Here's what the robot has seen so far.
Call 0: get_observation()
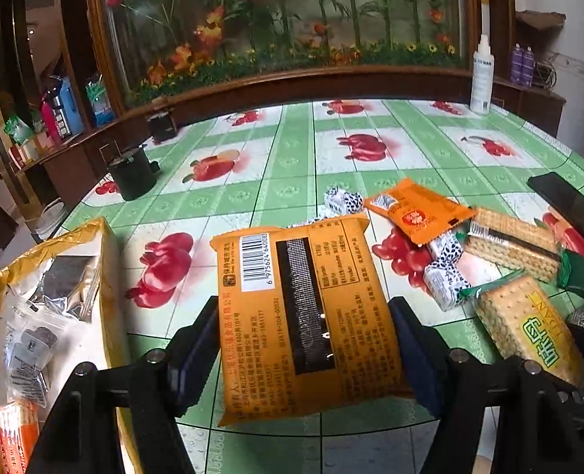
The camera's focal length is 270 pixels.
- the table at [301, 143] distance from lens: 14.8 inches
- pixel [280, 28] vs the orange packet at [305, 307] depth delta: 33.4 inches
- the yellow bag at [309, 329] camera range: 4.0 inches
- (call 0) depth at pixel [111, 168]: 11.9 inches
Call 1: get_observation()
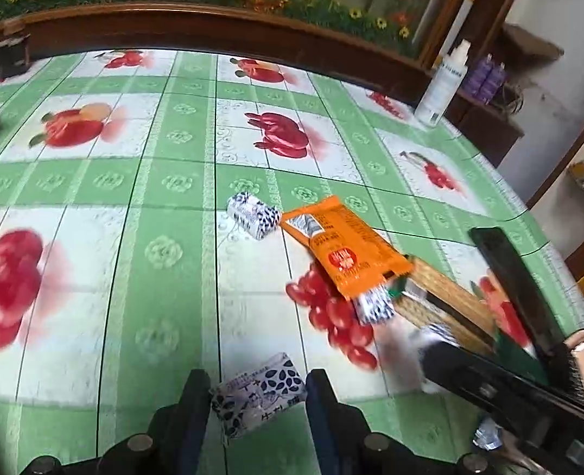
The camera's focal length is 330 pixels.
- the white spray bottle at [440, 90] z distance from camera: 19.3 inches
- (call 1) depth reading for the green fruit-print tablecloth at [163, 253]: 7.6 inches
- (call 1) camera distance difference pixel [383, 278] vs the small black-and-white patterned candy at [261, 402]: 3.6 inches
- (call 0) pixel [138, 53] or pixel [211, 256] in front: pixel [211, 256]
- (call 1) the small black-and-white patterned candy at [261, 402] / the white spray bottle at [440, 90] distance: 22.0 inches
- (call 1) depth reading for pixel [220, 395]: 4.7 inches
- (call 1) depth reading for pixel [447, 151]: 19.1 inches
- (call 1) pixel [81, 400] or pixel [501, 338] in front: pixel [81, 400]
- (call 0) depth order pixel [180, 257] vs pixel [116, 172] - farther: pixel [116, 172]
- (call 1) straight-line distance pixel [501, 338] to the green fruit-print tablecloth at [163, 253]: 10.6 inches
